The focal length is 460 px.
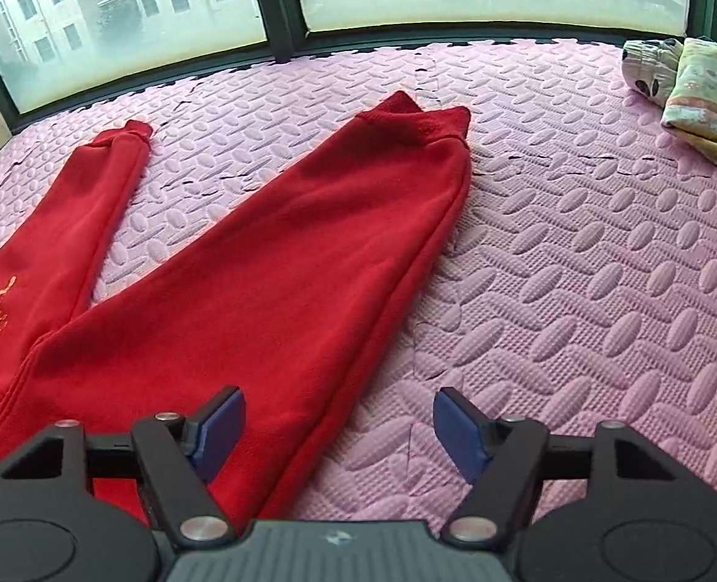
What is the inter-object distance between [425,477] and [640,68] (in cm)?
40.9

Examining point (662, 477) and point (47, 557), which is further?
point (662, 477)

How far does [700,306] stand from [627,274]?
0.048 metres

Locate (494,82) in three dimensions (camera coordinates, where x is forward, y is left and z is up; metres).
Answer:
(0.407, -0.137, 0.205)

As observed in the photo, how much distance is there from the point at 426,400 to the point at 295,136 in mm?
275

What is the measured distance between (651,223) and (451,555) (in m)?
0.274

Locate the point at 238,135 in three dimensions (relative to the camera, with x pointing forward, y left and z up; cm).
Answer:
(40.4, 11.2, 14.7)

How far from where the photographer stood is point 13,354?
24.0 centimetres

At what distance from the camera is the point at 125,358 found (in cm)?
22.3

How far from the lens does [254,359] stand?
21.4 centimetres

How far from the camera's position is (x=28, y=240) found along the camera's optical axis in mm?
335

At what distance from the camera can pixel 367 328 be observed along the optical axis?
0.207m

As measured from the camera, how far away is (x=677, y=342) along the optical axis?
0.619 feet

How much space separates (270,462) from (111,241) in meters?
0.247

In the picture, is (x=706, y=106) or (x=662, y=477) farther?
(x=706, y=106)

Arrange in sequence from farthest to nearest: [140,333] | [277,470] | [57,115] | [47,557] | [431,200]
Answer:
[57,115] → [431,200] → [140,333] → [277,470] → [47,557]

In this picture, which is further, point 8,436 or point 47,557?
point 8,436

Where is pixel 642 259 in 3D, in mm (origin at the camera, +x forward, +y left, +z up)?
(229, -165, 17)

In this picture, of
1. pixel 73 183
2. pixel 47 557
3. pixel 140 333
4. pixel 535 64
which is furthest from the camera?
pixel 535 64

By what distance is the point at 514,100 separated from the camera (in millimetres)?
377

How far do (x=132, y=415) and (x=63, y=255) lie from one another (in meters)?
0.178

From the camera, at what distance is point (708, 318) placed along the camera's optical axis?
0.193 m

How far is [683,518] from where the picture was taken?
0.159ft
